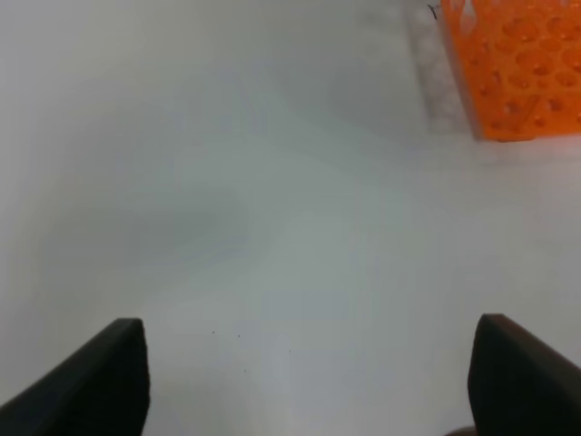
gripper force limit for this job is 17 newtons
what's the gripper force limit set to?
it's set to 17 newtons.
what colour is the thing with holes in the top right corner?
it's bright orange.
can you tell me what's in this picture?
it shows a mostly empty pale surface with part of an orange holed object in the top right corner and two black gripper fingers at the bottom.
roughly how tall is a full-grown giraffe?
about 5 metres
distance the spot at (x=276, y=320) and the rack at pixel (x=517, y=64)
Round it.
Roughly 26 centimetres
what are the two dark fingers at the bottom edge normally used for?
they're used for gripping and picking things up.
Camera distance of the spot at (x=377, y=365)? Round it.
Roughly 35 centimetres
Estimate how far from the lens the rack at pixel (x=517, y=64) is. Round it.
Roughly 42 centimetres
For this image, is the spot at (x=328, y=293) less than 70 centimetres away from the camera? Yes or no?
Yes
